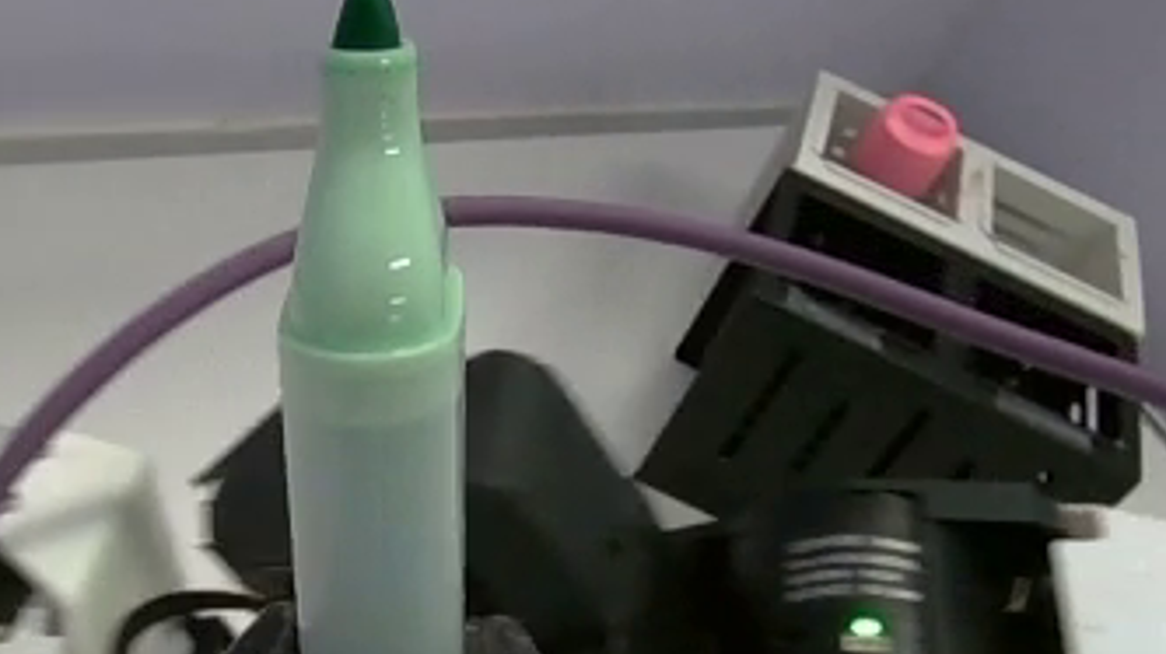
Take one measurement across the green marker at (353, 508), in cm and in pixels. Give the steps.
Actual span ≈ 1.3 cm
Endpoints: (292, 508), (460, 508)
Apparent span = 460 - 292 = 168 px
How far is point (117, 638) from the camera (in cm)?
30.4
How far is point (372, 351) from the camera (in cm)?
9.8
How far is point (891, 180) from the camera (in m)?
0.671
